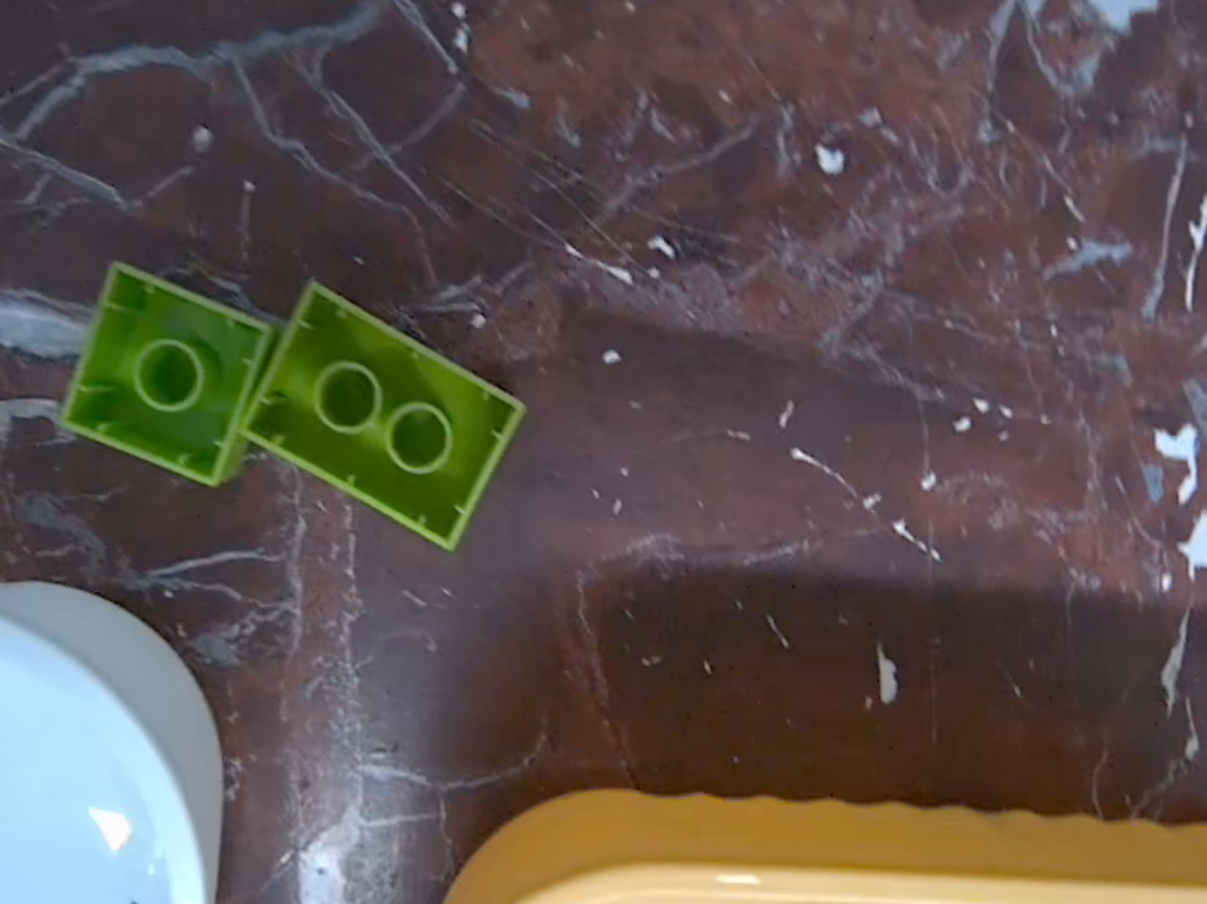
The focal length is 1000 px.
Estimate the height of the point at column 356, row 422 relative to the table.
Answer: Approximately 20 millimeters.
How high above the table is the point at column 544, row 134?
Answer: Approximately 0 millimeters.
